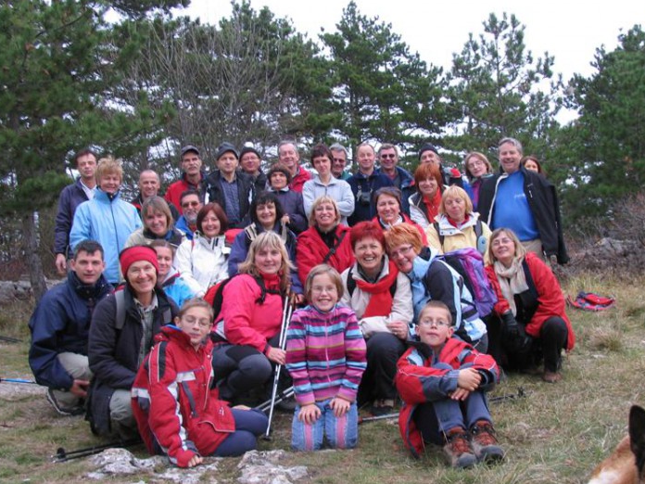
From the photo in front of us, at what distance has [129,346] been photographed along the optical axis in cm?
483

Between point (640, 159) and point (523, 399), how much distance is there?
14541 mm

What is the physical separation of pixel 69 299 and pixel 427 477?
3.13 metres

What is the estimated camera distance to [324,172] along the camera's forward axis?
6911 millimetres

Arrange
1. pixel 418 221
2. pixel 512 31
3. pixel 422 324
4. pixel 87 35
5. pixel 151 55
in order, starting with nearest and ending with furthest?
pixel 422 324 → pixel 418 221 → pixel 87 35 → pixel 151 55 → pixel 512 31

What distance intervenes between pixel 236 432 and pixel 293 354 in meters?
0.63

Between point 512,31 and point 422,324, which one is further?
point 512,31

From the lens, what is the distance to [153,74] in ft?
49.4

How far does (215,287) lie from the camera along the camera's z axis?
18.4 feet

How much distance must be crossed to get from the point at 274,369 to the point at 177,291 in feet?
3.10

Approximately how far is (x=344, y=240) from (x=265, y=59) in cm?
1141

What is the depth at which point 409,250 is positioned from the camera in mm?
5333

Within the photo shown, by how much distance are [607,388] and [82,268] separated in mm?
4166

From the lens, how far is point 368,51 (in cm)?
2232

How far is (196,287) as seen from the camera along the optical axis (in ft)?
18.7

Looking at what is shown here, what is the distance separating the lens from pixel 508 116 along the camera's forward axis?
21.1 meters

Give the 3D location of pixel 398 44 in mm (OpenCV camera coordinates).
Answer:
(2520, -6539, 22892)

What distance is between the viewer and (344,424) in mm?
4551

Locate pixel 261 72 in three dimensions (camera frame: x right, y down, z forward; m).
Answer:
(-1.38, -3.86, 15.93)

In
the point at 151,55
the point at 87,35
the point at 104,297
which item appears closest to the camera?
the point at 104,297

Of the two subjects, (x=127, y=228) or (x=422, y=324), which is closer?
(x=422, y=324)

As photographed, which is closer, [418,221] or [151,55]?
[418,221]

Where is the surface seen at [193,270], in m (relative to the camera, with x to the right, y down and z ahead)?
(-1.15, 0.25, 6.20)
